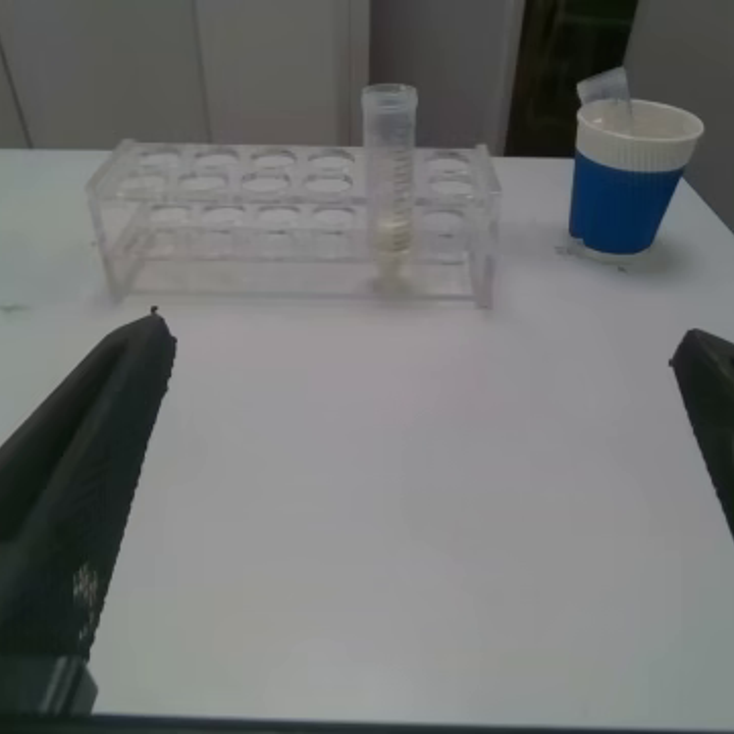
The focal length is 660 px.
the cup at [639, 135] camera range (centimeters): 44
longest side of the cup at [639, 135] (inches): 4
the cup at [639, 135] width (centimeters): 6
